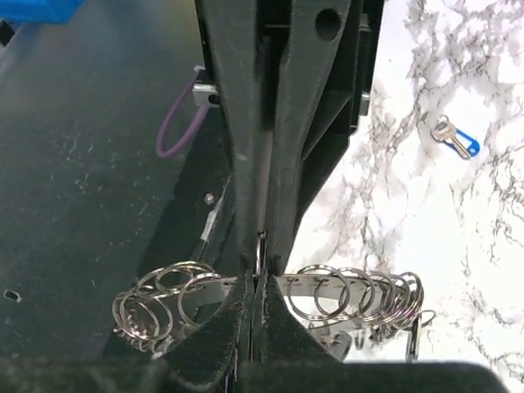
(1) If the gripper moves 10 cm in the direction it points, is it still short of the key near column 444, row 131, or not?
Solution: yes
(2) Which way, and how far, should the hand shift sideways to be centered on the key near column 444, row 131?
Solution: Probably 7.6 in right.
